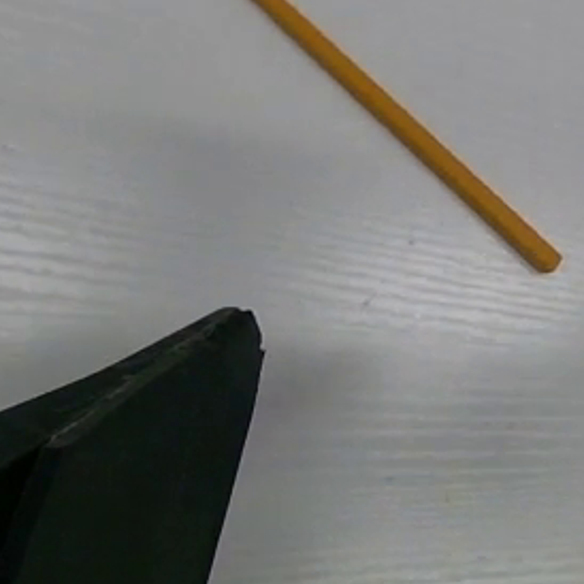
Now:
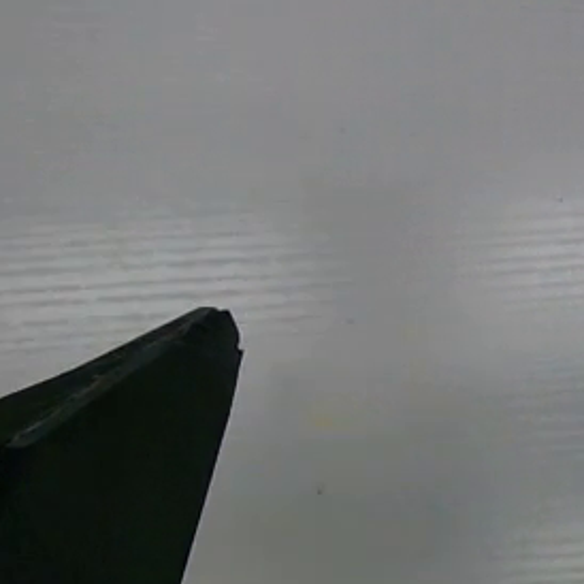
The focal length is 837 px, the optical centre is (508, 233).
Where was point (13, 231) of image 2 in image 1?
out of view
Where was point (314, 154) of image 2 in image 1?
[381, 272]
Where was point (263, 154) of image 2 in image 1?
[323, 264]
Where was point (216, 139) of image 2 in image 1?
[270, 237]
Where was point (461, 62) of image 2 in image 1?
[551, 188]
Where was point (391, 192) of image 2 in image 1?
[460, 330]
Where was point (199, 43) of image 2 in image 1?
[265, 113]
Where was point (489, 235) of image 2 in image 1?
[555, 391]
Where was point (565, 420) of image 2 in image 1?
out of view
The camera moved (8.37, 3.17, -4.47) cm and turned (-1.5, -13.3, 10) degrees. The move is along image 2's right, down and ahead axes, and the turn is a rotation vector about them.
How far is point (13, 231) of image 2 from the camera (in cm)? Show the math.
In image 1: out of view, so can't triangulate
Estimated depth ~ 24.9 cm
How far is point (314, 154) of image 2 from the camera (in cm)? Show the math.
In image 1: (381, 272)
Lens distortion: small
Without the rotation = (381, 272) rotated by (1.5, 13.3, -10) degrees = (582, 254)
Parallax in x = 582 - 314 = 268 px
Pixels from centre = 582 - 508 = 74 px
Depth = (focal length * move right - pixels from centre * move ahead) / parallax = (837 * 8.37 - 74 * (-4.47)) / 268 = (7005.69 - (-330.78)) / 268 = 7336.47 / 268 = 27.4 cm
